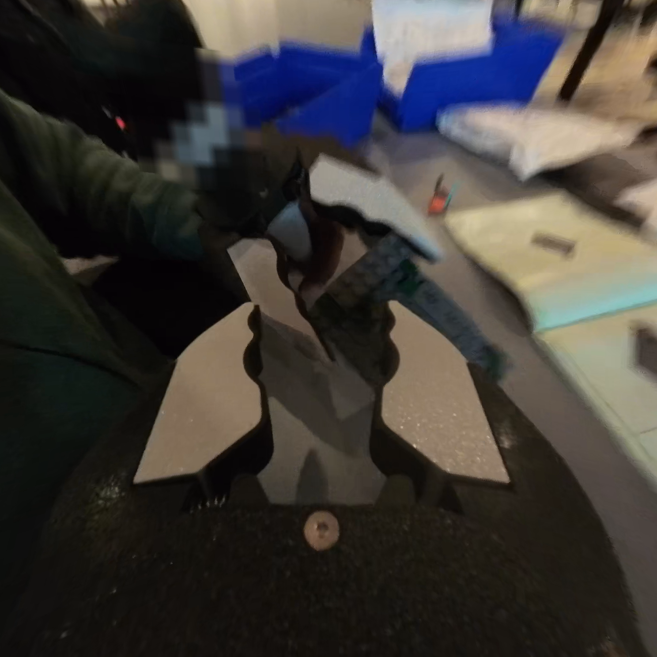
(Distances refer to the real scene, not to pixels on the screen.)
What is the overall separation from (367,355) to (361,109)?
46.9cm

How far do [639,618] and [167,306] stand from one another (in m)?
0.403

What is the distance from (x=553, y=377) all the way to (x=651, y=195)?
1.144 ft

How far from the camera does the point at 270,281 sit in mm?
167

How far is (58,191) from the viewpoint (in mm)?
270

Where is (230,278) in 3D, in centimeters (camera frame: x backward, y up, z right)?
(-17.3, 3.0, -5.9)

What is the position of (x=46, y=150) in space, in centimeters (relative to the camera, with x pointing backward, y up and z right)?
(-25.9, 16.3, -25.7)

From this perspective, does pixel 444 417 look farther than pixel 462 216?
No

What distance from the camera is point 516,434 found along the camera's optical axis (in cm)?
7.1

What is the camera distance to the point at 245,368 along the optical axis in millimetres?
89

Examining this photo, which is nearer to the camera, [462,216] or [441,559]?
[441,559]

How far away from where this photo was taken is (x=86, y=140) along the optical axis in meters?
0.293

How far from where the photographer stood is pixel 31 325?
151 millimetres

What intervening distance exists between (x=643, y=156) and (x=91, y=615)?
740 millimetres

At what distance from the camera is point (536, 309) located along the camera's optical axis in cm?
28.0

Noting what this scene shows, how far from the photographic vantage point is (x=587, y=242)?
337 mm

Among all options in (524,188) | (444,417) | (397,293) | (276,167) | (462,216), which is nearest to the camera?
(444,417)

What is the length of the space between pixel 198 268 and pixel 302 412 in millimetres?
193

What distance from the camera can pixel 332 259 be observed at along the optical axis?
9.02 inches

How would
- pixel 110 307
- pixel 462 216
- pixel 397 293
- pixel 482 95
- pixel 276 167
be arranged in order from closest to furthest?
1. pixel 397 293
2. pixel 276 167
3. pixel 110 307
4. pixel 462 216
5. pixel 482 95

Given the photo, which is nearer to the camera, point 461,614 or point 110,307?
point 461,614

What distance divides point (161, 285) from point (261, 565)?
31.6 centimetres

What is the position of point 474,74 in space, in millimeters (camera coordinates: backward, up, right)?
(-486, 421, 241)
